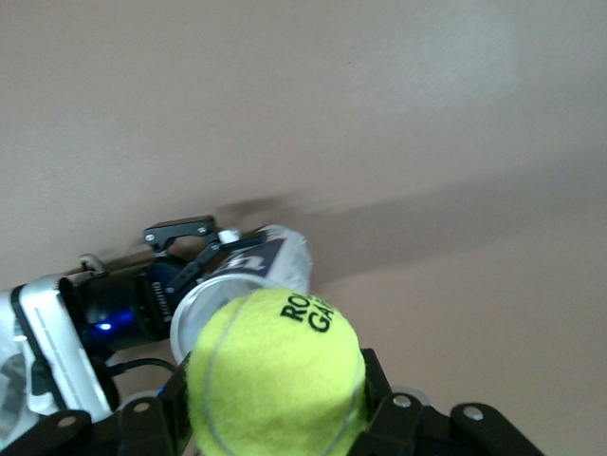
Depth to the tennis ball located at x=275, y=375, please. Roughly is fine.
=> 11 cm
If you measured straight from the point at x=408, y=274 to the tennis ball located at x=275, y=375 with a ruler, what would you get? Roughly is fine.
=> 33 cm
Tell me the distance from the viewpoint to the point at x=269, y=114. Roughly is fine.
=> 38 cm
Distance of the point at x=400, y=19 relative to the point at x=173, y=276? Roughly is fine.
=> 33 cm
